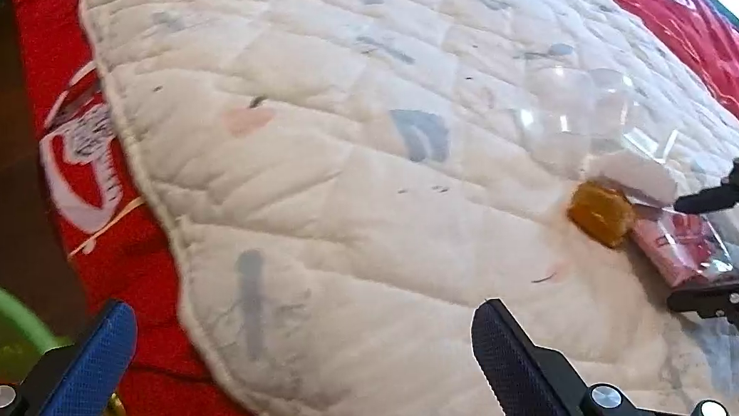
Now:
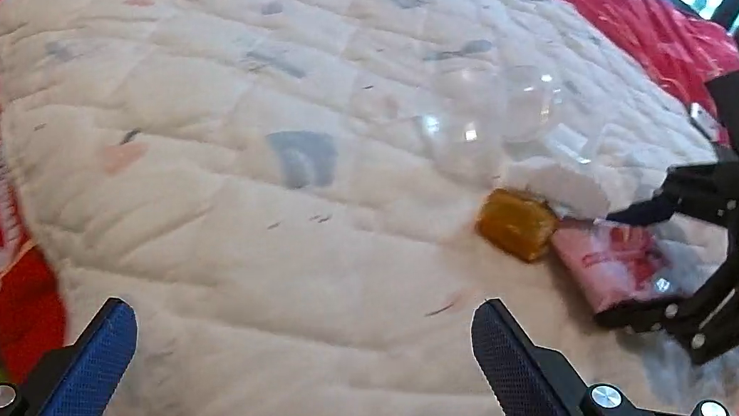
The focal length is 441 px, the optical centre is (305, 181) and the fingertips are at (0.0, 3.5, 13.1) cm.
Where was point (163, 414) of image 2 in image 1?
[286, 366]
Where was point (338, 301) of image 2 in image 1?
[458, 264]
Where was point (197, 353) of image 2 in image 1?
[328, 305]
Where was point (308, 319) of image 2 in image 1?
[433, 277]
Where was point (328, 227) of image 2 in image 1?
[448, 197]
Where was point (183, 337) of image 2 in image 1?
[316, 289]
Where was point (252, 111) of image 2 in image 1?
[371, 89]
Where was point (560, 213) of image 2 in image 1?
[638, 203]
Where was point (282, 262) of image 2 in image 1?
[409, 225]
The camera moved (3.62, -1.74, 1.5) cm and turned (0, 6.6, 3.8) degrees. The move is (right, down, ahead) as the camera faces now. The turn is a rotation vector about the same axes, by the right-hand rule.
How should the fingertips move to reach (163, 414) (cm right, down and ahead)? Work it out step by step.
Match in image 1: (286, 366)
Lens distortion: too large to triangulate
Depth ≈ 15.6 cm
Right of the camera ≈ -5.8 cm
Down from the camera ≈ 9.5 cm
From the fingertips = (right, down, depth) − fingertips = (-5.8, 9.5, 15.6) − (0.0, 3.5, 13.1) = (-5.8, 6.0, 2.5) cm
Between the fingers? no
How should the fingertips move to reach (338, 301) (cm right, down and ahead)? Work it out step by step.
Match in image 1: (458, 264)
Lens distortion: too large to triangulate
Depth ≈ 18.5 cm
Right of the camera = (x − centre x) × depth ÷ focal length = (338 − 305) × 18.5 ÷ 441 = 1.4 cm
Down from the camera = (y − centre y) × depth ÷ focal length = (301 − 181) × 18.5 ÷ 441 = 5.0 cm
From the fingertips = (right, down, depth) − fingertips = (1.4, 5.0, 18.5) − (0.0, 3.5, 13.1) = (1.4, 1.5, 5.4) cm
Between the fingers? no
